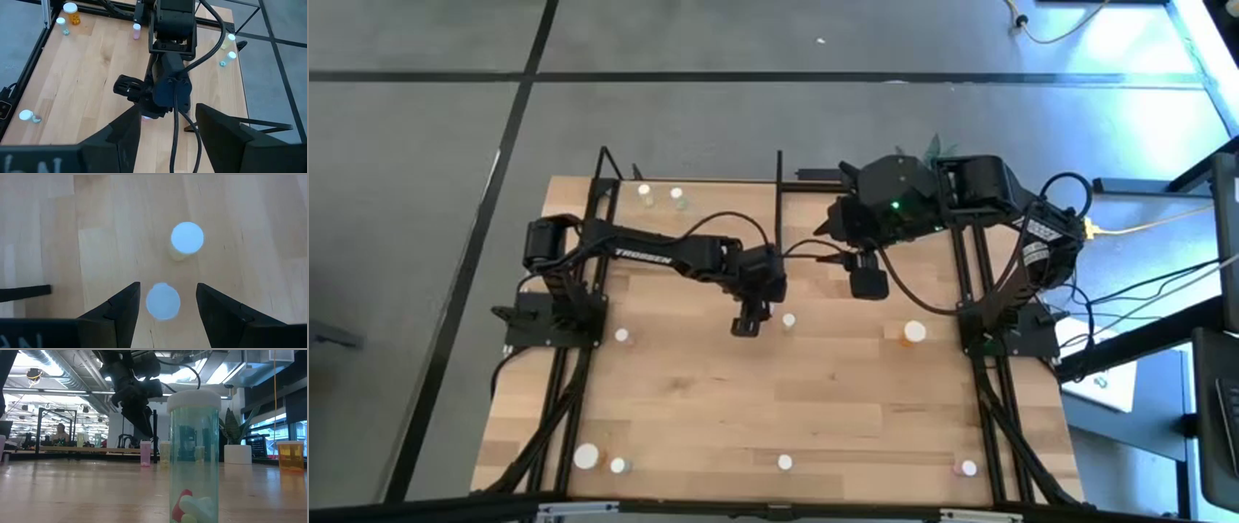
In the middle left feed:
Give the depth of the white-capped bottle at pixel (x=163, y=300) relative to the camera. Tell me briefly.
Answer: Depth: 11.4 centimetres.
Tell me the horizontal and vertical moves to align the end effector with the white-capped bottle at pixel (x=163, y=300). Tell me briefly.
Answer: Needs 0.4 centimetres left and 1.0 centimetres down to point at the white-capped bottle at pixel (x=163, y=300).
